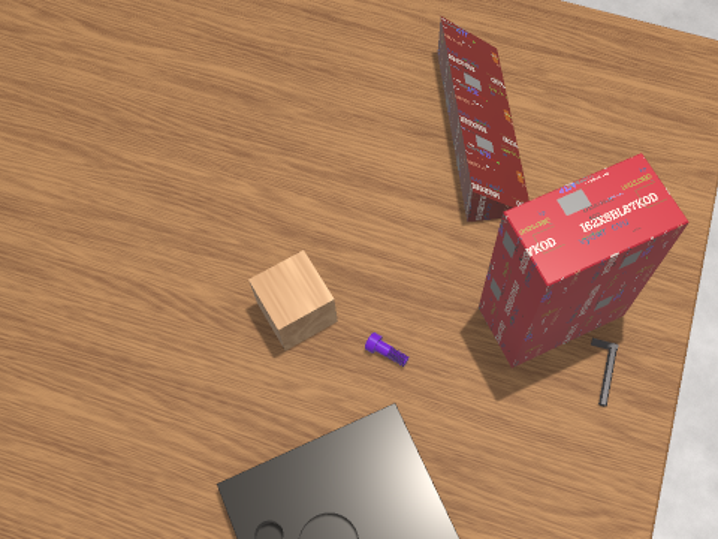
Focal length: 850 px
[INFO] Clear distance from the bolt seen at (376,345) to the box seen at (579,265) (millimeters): 57
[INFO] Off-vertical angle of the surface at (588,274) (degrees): 1
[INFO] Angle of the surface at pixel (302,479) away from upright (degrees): 90
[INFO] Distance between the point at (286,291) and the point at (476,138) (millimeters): 168
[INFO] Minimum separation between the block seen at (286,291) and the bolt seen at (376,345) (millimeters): 26
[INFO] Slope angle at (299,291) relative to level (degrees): 0
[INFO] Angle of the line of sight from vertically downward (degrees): 24
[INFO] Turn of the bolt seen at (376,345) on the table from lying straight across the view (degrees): 32
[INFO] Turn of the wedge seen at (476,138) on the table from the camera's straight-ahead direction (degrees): 2
